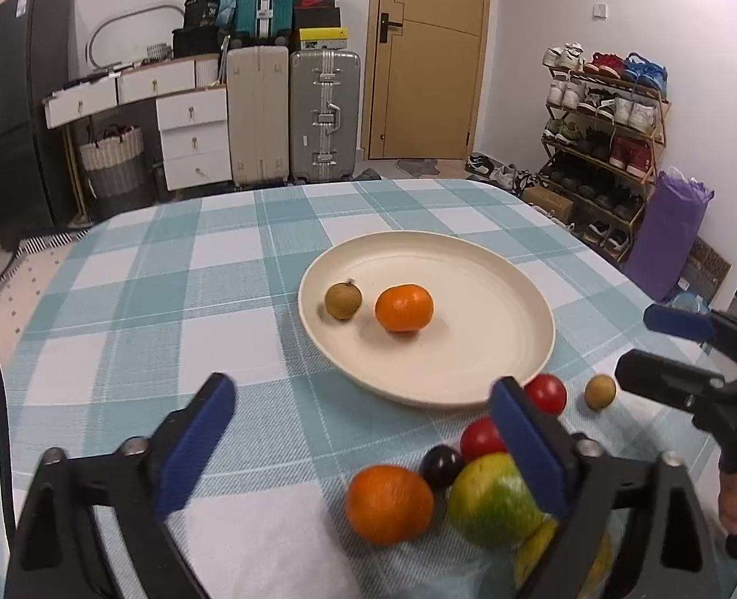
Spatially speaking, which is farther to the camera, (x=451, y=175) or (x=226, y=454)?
(x=451, y=175)

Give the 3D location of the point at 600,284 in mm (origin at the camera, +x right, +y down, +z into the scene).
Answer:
(277, -15, 327)

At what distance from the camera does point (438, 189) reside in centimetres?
51.6

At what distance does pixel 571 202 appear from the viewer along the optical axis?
1542 millimetres

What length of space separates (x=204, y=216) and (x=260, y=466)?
0.343 meters

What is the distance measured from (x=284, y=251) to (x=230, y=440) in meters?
0.212

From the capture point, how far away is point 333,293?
24.1cm

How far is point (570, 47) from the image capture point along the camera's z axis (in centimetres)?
125.1

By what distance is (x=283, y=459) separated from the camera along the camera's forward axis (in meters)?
0.165

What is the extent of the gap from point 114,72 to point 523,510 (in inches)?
81.67

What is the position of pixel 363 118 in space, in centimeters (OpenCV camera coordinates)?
(-3.6, -135.3, 222.9)

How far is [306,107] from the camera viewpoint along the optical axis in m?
1.487

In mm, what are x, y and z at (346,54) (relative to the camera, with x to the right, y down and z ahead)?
(-106, -1251, 1369)

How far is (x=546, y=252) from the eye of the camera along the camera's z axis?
37.5 cm

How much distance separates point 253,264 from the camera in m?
0.310

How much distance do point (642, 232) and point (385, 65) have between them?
6.675 feet

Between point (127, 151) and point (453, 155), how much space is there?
2.565 m

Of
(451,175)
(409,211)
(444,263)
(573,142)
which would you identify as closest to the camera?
(444,263)

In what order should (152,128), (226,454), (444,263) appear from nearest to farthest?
(226,454) < (444,263) < (152,128)

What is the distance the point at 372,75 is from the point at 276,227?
7.454 feet

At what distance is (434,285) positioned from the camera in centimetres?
29.3

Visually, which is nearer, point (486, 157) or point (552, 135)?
point (552, 135)

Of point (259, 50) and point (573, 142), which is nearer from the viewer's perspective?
point (259, 50)
